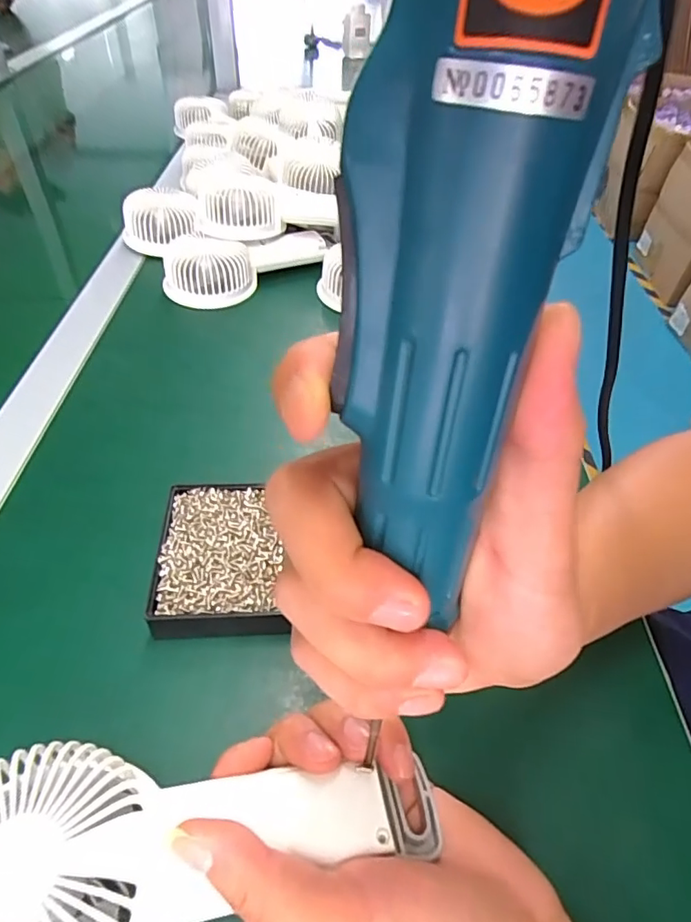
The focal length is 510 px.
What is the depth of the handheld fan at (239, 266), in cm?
50.8
